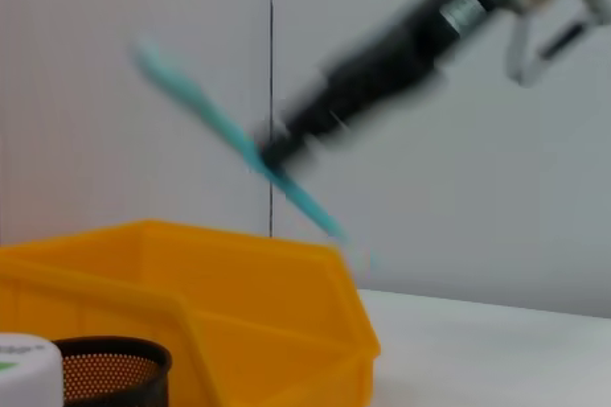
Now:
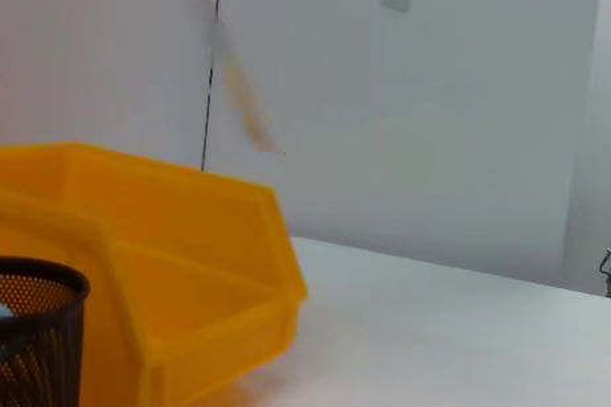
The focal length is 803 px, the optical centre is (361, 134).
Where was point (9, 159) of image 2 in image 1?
[90, 242]
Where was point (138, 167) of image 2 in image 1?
[208, 238]
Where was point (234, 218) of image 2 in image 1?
[303, 280]
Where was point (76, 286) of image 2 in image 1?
[159, 359]
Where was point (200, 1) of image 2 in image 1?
[254, 72]
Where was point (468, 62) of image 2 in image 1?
[519, 103]
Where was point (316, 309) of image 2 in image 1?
[393, 363]
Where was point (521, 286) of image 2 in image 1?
[598, 322]
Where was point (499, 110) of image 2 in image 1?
[555, 147]
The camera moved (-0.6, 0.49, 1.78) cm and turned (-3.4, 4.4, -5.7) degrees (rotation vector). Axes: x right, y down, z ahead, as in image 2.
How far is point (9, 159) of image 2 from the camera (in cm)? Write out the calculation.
Match in image 1: (90, 242)
Lens distortion: small
Without the rotation = (90, 242) rotated by (3.4, -4.4, 5.7) degrees = (14, 165)
Disparity in y = 165 - 159 = 6 px, too small to triangulate
Estimated depth ~ 54.3 cm
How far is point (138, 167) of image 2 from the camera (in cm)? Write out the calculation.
Match in image 1: (208, 238)
Lens distortion: small
Without the rotation = (208, 238) rotated by (3.4, -4.4, 5.7) degrees = (137, 172)
Disparity in y = 172 - 167 = 5 px, too small to triangulate
Estimated depth ~ 55.1 cm
